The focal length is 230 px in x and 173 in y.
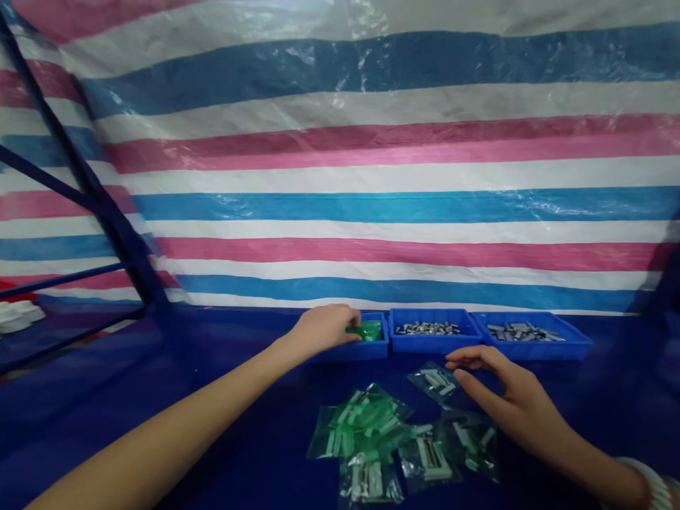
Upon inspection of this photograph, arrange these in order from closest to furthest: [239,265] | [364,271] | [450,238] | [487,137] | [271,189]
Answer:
[487,137]
[450,238]
[271,189]
[364,271]
[239,265]

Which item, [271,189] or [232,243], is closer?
[271,189]

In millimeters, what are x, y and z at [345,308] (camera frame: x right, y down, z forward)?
(9, 103, 335)

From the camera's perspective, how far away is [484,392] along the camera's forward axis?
0.652ft

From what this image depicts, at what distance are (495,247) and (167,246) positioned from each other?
30.17 inches

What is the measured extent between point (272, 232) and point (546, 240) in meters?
0.556

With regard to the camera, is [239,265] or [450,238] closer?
[450,238]

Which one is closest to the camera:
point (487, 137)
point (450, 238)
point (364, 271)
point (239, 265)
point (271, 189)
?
point (487, 137)

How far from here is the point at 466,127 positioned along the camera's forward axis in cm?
31.8

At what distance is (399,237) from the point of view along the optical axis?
44.8 cm

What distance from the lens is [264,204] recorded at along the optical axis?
0.507 meters

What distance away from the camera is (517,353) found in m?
0.318

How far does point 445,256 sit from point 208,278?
595 mm

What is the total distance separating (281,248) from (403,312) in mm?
331

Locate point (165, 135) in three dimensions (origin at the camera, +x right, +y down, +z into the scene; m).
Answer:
(-0.329, -0.305, 0.487)

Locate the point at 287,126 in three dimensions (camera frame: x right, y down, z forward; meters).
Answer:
(-0.084, -0.281, 0.387)

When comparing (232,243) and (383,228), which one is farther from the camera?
(232,243)

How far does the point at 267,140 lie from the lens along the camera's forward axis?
1.364ft

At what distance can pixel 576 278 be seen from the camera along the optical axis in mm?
396

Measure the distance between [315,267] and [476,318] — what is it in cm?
36.3

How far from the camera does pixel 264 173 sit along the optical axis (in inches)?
18.03

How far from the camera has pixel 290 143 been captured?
40.6 cm

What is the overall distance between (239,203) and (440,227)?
1.392ft
